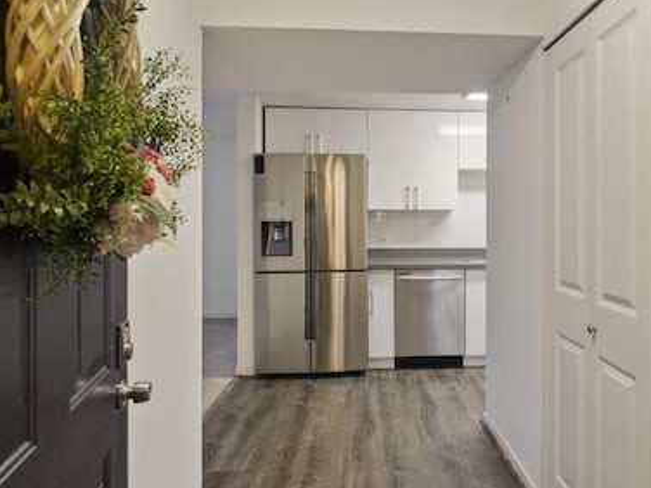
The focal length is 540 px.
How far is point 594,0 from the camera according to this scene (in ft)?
5.62

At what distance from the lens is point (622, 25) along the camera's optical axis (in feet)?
5.04

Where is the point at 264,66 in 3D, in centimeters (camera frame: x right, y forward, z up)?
(-30, 278, 90)

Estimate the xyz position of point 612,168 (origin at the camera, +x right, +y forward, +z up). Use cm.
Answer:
(93, 161, 24)

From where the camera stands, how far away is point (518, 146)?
253 cm

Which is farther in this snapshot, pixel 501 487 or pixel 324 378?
pixel 324 378

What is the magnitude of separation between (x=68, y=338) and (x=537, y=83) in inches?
81.4

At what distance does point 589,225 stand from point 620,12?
71 cm

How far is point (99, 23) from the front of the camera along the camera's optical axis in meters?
0.90

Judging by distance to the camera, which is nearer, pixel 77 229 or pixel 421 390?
pixel 77 229

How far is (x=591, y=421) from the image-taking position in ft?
5.98

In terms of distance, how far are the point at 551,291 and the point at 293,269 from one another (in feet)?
8.70

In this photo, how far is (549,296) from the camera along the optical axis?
219cm

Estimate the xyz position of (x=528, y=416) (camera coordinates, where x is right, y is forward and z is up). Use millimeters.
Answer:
(969, 2457, -819)

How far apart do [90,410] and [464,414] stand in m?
2.93

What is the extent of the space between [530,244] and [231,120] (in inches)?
183

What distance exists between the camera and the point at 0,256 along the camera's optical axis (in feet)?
2.46

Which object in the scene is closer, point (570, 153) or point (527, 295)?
point (570, 153)

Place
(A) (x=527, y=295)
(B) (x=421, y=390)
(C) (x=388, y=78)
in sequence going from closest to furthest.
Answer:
(A) (x=527, y=295) < (C) (x=388, y=78) < (B) (x=421, y=390)

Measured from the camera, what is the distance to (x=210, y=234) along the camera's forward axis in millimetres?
7441

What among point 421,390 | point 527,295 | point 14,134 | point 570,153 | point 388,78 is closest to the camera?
point 14,134

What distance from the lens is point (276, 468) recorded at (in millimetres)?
2933

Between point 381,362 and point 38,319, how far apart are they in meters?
4.07
